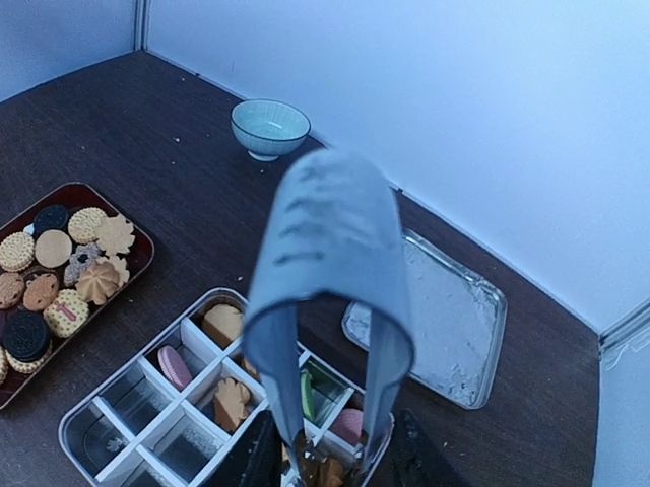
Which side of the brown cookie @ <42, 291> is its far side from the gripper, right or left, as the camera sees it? left
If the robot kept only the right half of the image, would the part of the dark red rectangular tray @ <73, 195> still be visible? no
